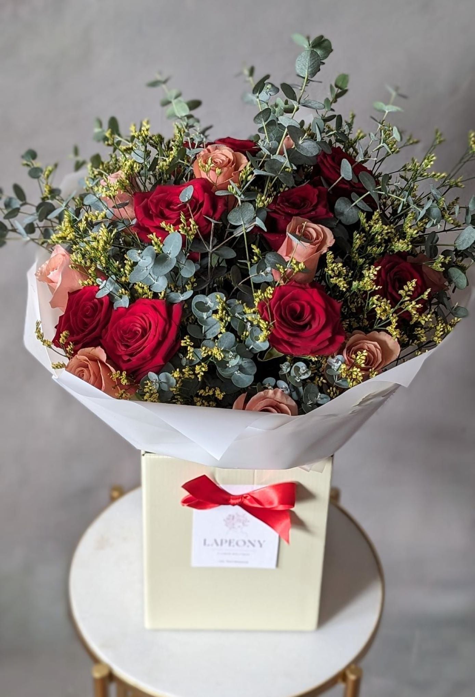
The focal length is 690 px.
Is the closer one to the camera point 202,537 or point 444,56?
point 202,537

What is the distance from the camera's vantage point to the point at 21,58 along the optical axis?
123 cm

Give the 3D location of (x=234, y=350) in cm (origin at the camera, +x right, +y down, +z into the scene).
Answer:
(0, 0, 74)

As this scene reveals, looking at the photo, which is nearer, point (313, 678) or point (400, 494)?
point (313, 678)

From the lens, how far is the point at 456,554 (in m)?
1.61

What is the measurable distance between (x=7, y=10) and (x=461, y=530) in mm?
1421

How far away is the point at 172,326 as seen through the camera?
0.71 meters

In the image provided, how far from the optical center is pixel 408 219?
2.52ft

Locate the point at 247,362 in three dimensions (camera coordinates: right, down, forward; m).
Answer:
(0.01, 0.02, 0.74)

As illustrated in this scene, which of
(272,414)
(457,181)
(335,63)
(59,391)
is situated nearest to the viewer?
(272,414)

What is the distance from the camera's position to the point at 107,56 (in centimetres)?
125

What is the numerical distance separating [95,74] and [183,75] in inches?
6.3

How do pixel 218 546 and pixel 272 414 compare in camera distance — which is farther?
pixel 218 546

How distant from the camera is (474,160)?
0.91 m

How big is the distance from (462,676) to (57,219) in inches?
50.0

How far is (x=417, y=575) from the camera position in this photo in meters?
1.62

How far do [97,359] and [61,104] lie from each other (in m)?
0.74

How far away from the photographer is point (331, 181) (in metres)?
0.80

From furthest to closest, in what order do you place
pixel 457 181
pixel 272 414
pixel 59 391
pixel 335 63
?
pixel 59 391 > pixel 335 63 > pixel 457 181 > pixel 272 414

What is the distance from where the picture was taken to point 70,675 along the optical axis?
1.50m

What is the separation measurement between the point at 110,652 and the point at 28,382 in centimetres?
69

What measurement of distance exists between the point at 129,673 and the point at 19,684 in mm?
681

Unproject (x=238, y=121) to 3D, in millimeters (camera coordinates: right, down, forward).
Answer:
(1, -422, 1291)
